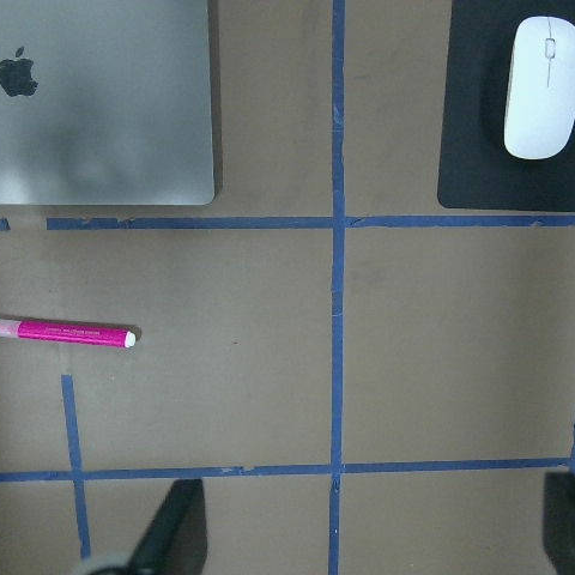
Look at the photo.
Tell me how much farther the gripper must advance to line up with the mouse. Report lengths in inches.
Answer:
about 12.4 inches
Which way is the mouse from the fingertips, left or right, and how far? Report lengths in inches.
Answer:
right 6.4 inches
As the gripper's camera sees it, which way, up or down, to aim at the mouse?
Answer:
up
